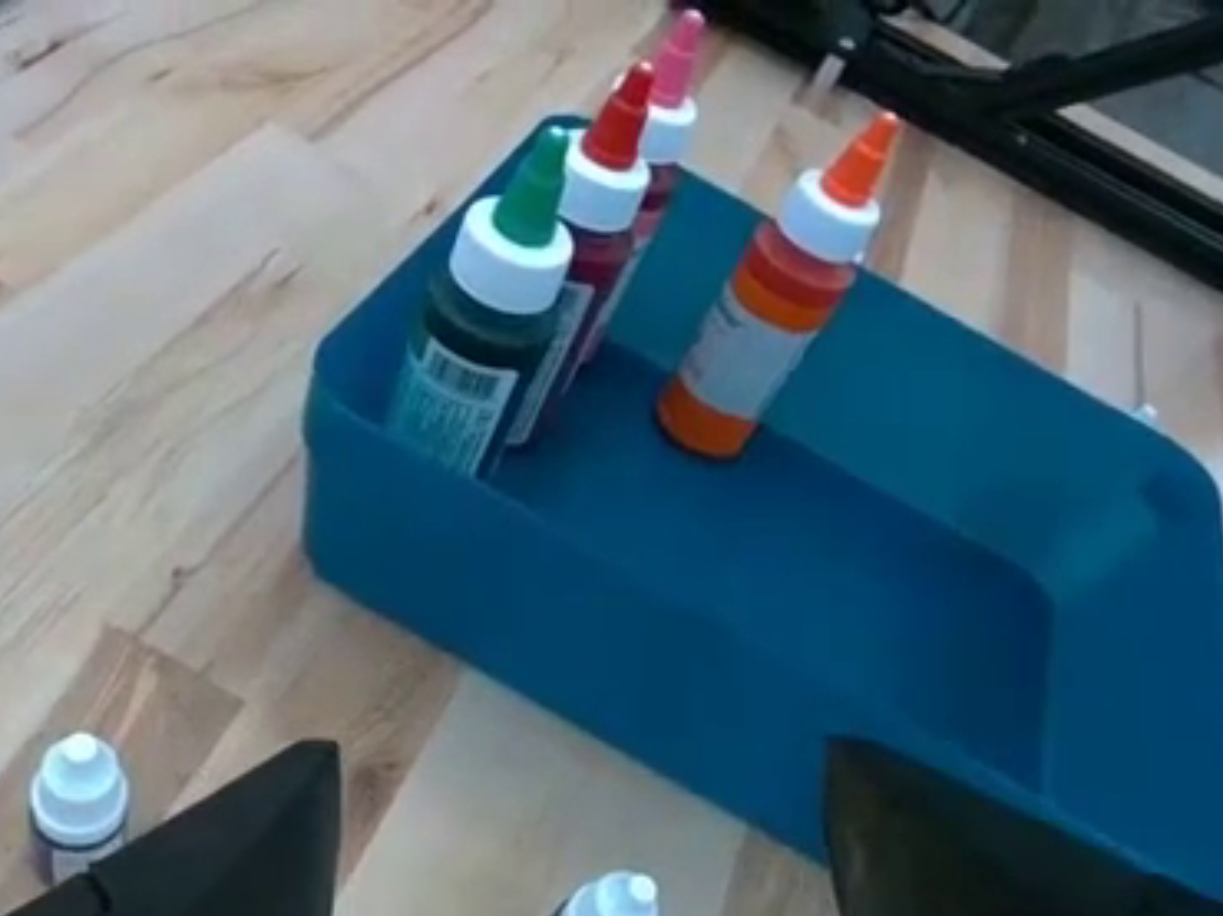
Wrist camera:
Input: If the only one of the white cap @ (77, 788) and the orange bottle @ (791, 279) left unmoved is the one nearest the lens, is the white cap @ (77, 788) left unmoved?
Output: Yes.
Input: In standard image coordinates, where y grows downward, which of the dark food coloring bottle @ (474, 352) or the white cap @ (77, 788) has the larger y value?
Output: The white cap.
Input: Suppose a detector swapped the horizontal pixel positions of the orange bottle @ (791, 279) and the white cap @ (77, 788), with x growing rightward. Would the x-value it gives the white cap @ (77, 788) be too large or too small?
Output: Too large.
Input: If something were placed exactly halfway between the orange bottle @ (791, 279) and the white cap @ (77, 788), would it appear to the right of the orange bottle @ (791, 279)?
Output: No.
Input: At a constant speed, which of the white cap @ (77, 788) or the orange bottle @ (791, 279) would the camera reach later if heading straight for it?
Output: The orange bottle.
